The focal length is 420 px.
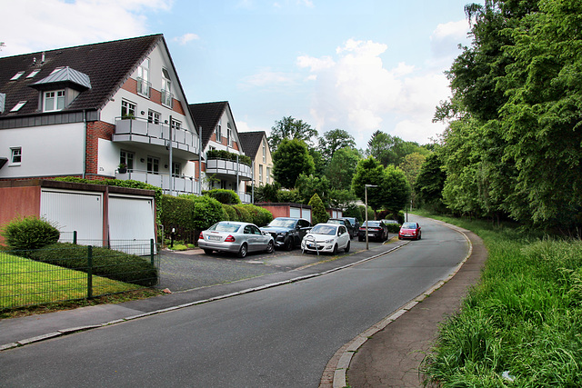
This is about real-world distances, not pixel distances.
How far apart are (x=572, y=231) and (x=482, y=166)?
787 cm

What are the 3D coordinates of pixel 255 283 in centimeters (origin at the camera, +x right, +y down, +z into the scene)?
(-104, 268, 1234)

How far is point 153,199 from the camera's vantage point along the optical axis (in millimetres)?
17234

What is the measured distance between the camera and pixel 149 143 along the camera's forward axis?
26.1m

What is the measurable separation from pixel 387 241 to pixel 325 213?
767 cm

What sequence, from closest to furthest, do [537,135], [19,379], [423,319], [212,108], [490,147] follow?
[19,379]
[423,319]
[537,135]
[490,147]
[212,108]

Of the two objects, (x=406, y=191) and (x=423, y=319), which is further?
(x=406, y=191)

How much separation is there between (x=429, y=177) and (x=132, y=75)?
171 ft

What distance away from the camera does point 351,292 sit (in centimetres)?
1116

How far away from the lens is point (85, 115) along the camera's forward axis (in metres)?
24.0

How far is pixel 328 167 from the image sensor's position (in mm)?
79438

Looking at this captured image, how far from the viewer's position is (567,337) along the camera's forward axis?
3.96 metres

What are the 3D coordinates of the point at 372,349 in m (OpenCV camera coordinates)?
(1.17, 2.24, 5.98)

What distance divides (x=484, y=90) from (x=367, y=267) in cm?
1126

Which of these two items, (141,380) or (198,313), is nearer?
(141,380)

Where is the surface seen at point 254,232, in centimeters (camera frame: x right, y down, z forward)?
(-175, 182, 1975)

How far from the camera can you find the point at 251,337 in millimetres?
6484

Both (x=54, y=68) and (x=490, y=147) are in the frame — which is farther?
(x=54, y=68)

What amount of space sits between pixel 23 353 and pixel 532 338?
6.36 meters

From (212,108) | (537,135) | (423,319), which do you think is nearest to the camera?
(423,319)

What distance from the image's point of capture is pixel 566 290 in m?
6.36

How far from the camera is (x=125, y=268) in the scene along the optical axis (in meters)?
10.2

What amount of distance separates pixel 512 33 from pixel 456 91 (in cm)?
603
